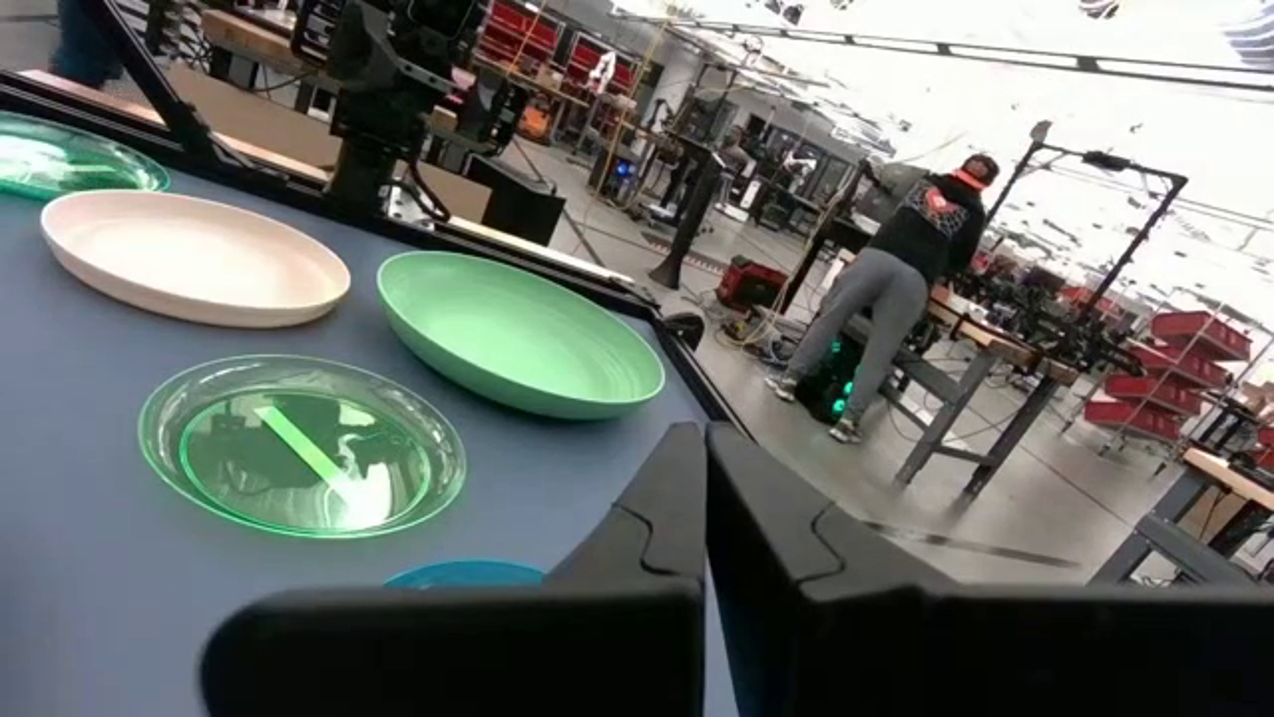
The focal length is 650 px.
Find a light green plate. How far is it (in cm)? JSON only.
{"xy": [510, 335], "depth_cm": 59.7}
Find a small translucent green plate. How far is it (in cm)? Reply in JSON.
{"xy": [289, 439], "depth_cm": 34.2}
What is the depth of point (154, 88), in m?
0.598
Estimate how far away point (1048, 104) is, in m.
4.103
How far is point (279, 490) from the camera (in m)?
0.306
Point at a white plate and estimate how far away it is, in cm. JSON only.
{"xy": [184, 255], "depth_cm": 46.4}
